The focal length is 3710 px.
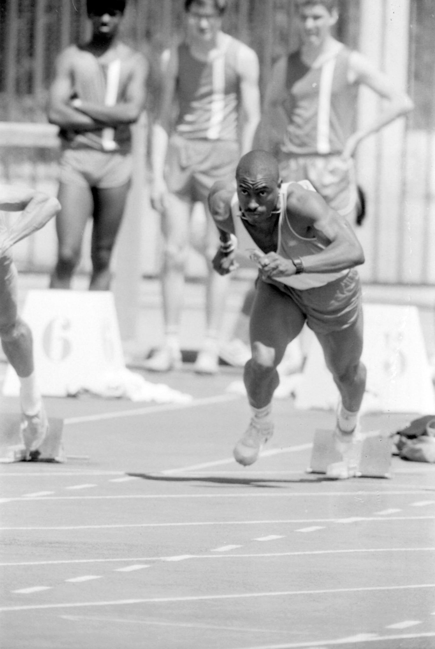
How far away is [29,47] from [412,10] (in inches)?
153

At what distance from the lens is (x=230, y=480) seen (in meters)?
17.9

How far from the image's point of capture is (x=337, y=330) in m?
17.9

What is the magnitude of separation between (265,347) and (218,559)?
13.2ft

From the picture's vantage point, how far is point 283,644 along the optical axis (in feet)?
35.2

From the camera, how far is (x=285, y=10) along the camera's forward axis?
1313 inches

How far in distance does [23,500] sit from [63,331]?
8672 millimetres

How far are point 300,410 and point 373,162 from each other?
34.1 feet

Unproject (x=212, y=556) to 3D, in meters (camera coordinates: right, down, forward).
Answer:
(-0.02, 0.86, 13.70)

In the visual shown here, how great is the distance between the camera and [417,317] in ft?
79.7

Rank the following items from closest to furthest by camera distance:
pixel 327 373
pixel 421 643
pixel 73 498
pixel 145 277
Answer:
pixel 421 643 → pixel 73 498 → pixel 327 373 → pixel 145 277

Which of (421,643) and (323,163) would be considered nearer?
(421,643)

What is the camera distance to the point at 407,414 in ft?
76.5

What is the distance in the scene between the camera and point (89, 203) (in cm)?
2561

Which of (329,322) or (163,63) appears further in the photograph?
(163,63)

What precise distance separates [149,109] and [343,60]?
725 cm

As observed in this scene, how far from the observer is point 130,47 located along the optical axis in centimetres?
2937

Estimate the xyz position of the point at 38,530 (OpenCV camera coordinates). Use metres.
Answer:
(-0.71, 0.82, 14.71)

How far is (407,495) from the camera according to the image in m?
17.1

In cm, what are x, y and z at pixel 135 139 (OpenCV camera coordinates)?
(-65, -147, 2955)

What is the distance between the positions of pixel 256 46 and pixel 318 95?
8.67 metres

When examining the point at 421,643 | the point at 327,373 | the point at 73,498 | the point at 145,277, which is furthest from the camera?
the point at 145,277
